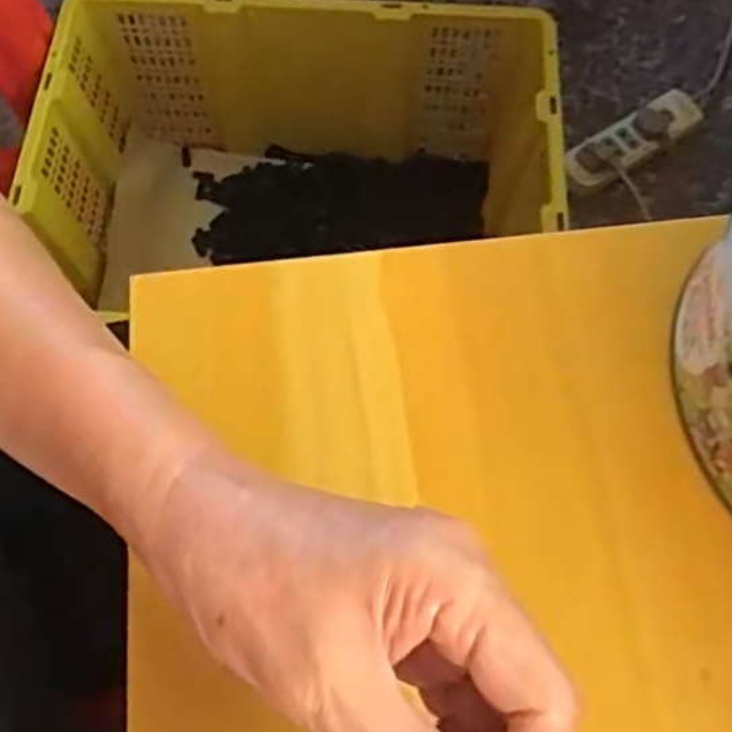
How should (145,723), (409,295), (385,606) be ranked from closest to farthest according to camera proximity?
(385,606) → (145,723) → (409,295)

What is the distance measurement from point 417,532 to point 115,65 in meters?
0.77

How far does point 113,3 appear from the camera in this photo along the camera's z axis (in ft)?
2.57

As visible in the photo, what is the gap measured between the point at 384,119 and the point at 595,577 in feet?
2.37

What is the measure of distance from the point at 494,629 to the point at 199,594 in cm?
7.9

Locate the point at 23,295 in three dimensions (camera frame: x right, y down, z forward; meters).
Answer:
(-0.118, -0.025, 0.287)

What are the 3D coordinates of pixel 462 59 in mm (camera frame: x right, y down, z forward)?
(98, -313, 831)

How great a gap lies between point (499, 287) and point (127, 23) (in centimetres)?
62.3

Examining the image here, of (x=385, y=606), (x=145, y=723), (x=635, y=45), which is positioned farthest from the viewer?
(x=635, y=45)

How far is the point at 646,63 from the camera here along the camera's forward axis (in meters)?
1.03

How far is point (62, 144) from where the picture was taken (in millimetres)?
780

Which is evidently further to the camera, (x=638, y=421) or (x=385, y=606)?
(x=638, y=421)

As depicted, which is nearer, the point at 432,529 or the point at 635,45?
the point at 432,529

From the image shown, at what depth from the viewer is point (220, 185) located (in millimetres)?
977

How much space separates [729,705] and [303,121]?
0.82 meters

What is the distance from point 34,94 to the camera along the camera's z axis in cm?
76.0

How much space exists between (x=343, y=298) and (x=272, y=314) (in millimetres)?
32

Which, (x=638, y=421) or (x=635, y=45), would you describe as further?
(x=635, y=45)

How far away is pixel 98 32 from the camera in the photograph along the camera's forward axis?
2.688 ft

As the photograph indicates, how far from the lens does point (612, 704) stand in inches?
12.69

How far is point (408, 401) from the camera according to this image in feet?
1.17

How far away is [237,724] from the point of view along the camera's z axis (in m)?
0.33

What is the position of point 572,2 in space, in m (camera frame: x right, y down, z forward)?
(0.273, -0.483, 1.072)
